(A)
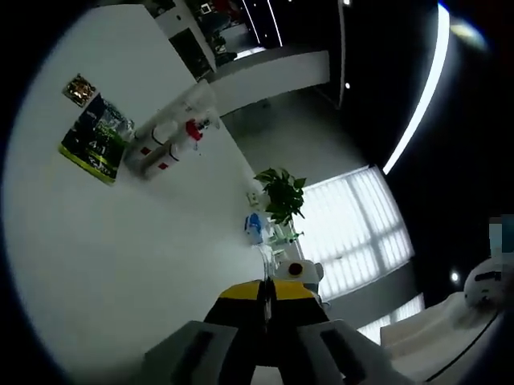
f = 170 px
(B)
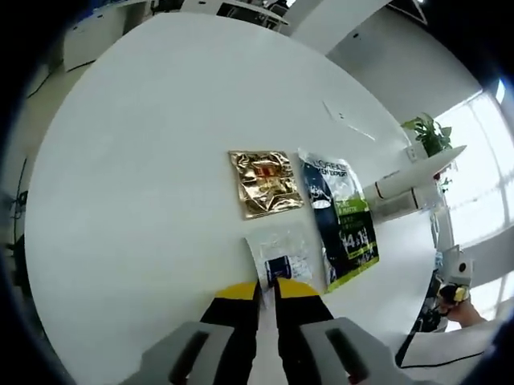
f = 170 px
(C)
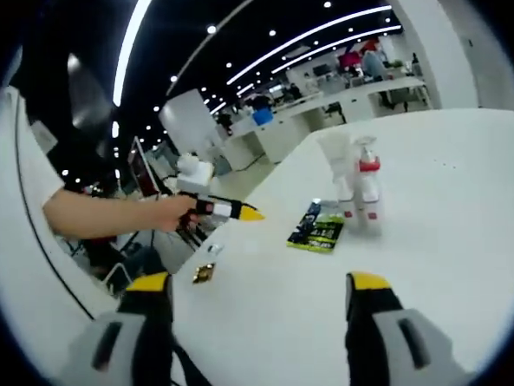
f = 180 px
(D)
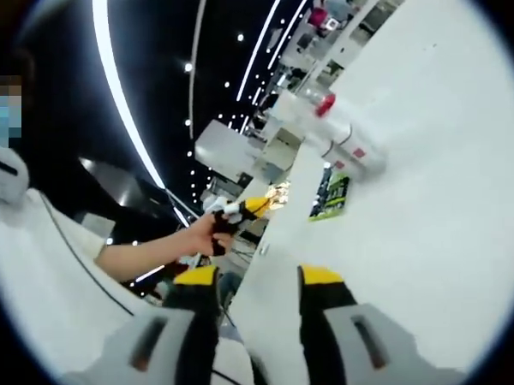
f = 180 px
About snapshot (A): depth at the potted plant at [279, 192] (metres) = 1.04
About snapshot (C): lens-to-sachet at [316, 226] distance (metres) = 0.38
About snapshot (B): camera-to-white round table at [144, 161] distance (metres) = 0.11
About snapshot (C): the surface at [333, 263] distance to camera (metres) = 0.28
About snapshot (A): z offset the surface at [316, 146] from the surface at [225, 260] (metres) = 2.27
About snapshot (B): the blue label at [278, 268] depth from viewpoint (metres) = 0.13
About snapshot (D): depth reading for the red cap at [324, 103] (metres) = 0.21
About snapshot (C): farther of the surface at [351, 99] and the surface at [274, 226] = surface at [351, 99]
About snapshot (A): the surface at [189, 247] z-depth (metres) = 0.33
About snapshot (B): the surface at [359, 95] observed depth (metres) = 0.53
